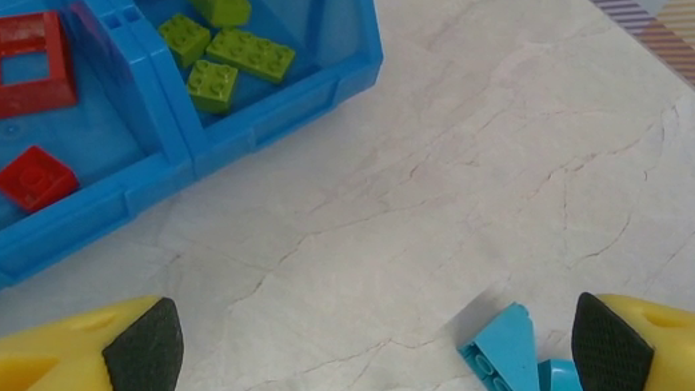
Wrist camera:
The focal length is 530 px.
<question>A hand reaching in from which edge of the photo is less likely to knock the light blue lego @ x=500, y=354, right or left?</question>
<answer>Left.</answer>
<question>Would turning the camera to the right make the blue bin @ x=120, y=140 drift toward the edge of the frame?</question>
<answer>Yes.</answer>
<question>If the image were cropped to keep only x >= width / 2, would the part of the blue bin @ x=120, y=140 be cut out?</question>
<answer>Yes.</answer>
